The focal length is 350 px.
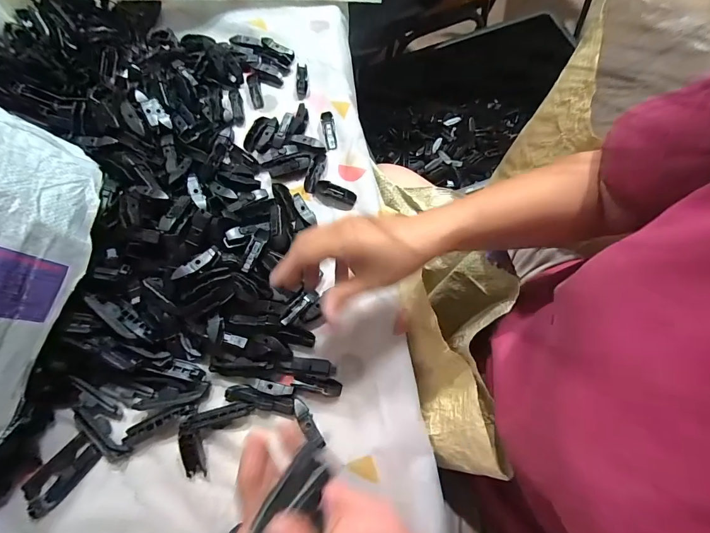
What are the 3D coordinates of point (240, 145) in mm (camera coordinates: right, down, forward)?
(-152, -161, 463)

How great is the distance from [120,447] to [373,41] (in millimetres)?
882

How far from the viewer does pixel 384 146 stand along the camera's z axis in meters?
0.908

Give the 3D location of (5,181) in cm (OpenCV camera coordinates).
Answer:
(-27.2, -6.6, 27.1)

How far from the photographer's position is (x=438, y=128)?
912 millimetres

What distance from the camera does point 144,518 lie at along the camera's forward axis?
33.9 cm

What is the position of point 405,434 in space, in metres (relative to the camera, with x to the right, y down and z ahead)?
(0.052, 0.171, 0.358)

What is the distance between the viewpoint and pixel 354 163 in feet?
1.490

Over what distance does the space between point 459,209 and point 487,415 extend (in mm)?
195

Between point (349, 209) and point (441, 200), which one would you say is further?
point (441, 200)

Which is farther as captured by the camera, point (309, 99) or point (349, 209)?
point (309, 99)

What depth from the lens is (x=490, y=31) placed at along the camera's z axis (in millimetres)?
867

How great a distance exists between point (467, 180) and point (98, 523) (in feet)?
2.897

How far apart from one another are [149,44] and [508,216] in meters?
0.572

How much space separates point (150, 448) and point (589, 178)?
1.617 feet

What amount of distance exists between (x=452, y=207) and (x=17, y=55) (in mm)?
601

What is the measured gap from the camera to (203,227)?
372 mm

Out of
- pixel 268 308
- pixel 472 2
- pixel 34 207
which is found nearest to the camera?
pixel 34 207

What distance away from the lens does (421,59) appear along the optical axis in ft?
2.927

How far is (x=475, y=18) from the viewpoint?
901 mm

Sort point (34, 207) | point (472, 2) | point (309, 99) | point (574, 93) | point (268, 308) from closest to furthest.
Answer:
point (34, 207) → point (268, 308) → point (574, 93) → point (309, 99) → point (472, 2)

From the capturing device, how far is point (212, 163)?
1.452ft

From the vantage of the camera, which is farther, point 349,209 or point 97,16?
point 97,16
